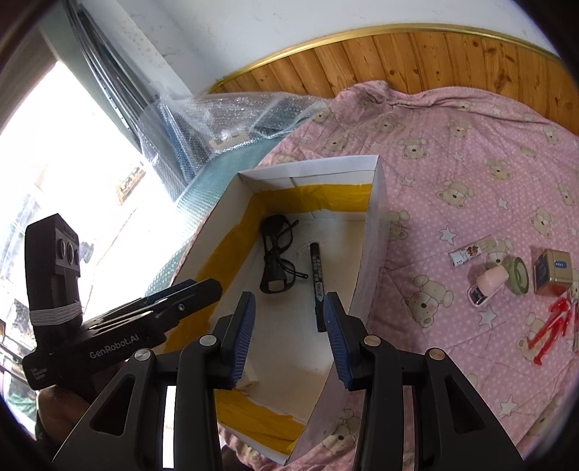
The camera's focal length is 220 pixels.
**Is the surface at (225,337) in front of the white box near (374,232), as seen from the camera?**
Yes

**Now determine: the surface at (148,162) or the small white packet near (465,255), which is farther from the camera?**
The surface at (148,162)

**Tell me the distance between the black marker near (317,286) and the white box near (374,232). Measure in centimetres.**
Approx. 12.6 centimetres

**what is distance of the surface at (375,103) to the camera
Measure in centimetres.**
Approx. 46.5 centimetres

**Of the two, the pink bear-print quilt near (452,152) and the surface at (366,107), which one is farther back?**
The surface at (366,107)

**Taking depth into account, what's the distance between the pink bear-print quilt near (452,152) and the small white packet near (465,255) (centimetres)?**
Approx. 22.3 centimetres

